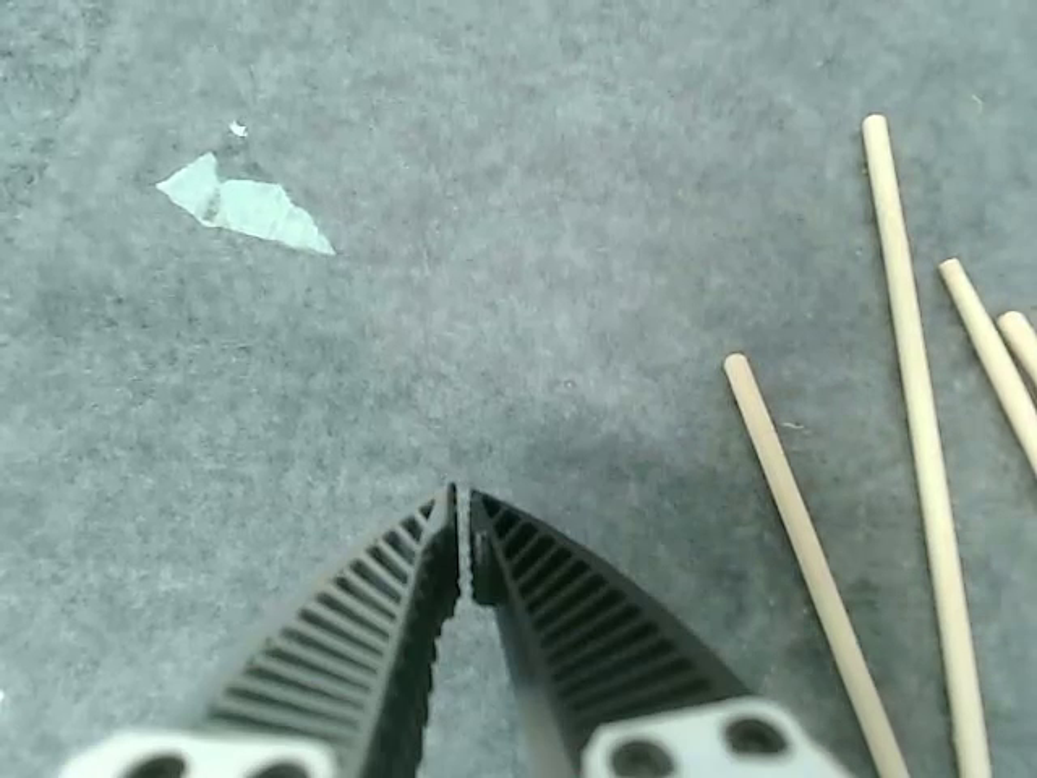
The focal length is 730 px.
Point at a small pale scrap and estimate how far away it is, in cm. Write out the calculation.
Position in the image: (245, 205)
Opposite edges: (174, 173), (332, 248)
Size in pixels = √((332 − 174)² + (248 − 173)²) = 175 px
Actual size ≈ 4.0 cm
Distance from the camera = focal length × actual size ÷ size in pixels = 730 × 4.0 ÷ 175 = 16.7 cm
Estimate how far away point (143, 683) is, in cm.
14.8
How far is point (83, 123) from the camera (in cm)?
16.8
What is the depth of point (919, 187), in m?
0.17
